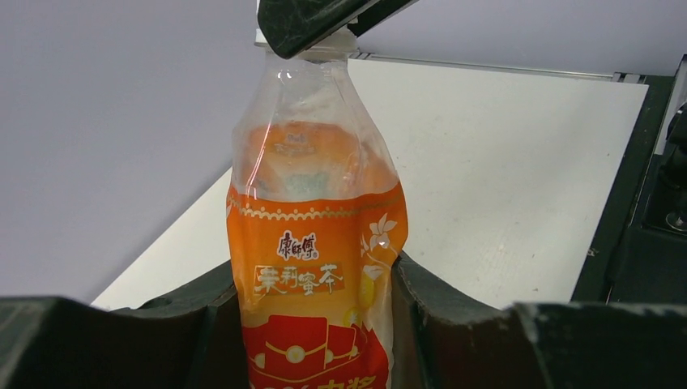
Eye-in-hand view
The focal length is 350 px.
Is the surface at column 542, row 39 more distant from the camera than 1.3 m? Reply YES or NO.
NO
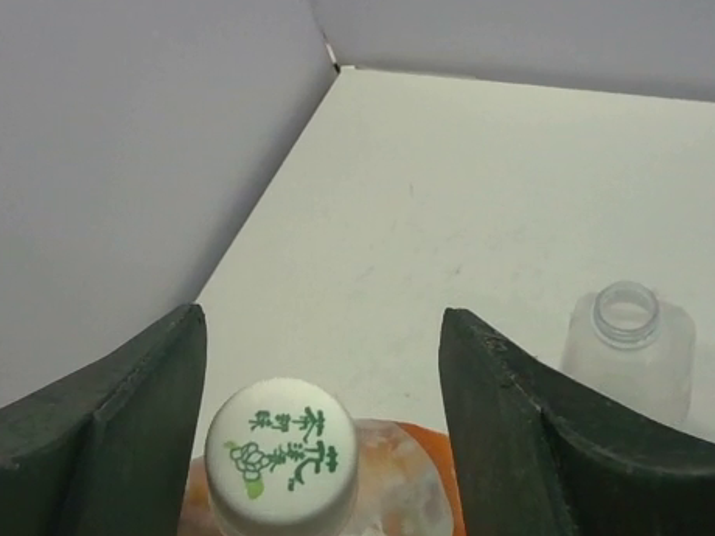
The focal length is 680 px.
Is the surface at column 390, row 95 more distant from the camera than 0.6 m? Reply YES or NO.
YES
